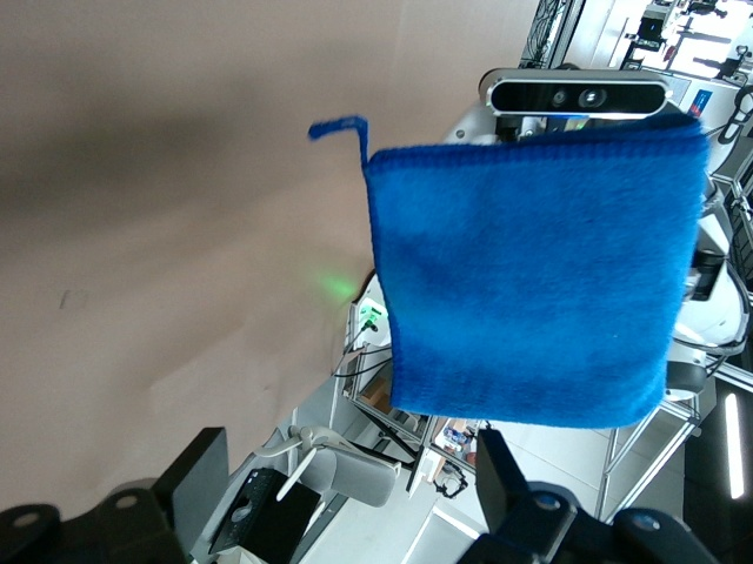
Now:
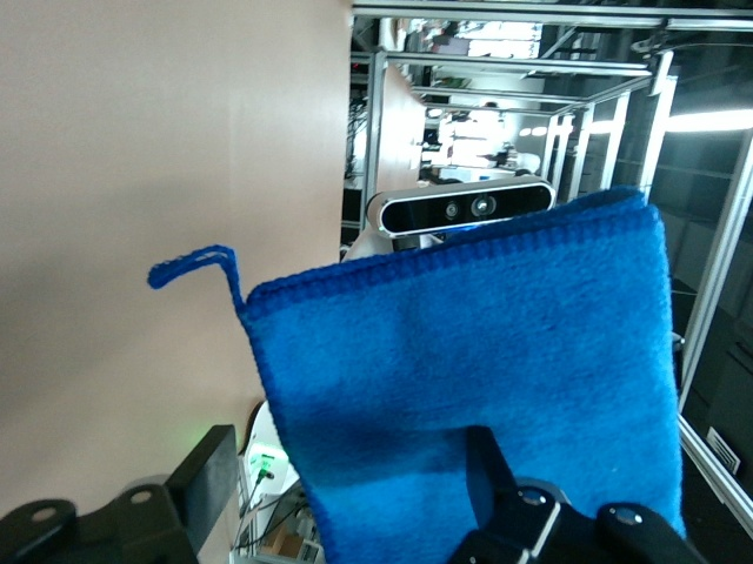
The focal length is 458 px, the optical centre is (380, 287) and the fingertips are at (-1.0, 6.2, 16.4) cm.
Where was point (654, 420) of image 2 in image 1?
[655, 304]
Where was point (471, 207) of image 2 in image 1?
[579, 97]
